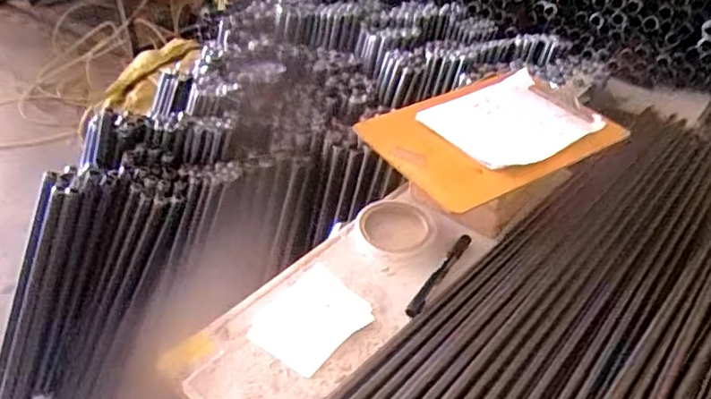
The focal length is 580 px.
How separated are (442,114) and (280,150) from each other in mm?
351

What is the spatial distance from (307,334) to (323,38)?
2.428ft

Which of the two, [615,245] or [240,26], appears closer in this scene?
[615,245]

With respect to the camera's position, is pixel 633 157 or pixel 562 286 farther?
pixel 633 157

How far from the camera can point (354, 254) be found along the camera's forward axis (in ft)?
2.235

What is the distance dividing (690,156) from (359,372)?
0.595m

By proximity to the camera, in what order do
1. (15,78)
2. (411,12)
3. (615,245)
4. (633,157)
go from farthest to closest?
(15,78), (411,12), (633,157), (615,245)

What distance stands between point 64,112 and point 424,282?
86.15 inches

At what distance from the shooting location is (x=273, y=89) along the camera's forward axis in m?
1.063

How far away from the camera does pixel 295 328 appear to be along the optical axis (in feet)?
1.965

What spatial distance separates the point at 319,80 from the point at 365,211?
462 millimetres

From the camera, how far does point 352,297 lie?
24.58 inches

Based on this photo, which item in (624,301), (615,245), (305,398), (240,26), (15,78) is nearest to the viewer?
(305,398)

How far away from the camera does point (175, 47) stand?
1963mm

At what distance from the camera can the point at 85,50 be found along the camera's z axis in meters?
2.407

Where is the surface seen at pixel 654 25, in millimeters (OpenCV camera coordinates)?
(494, -288, 960)

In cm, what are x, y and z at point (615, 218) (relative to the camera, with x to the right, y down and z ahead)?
(33.0, 2.4, 73.7)

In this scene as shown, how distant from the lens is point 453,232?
2.292ft

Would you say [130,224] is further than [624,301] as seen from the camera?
Yes

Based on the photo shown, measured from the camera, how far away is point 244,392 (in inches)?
21.66

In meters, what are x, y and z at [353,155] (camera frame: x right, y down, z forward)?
(-0.004, -0.077, 1.005)

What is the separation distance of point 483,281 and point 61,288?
0.688 metres

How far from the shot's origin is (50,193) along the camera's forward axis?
821 millimetres
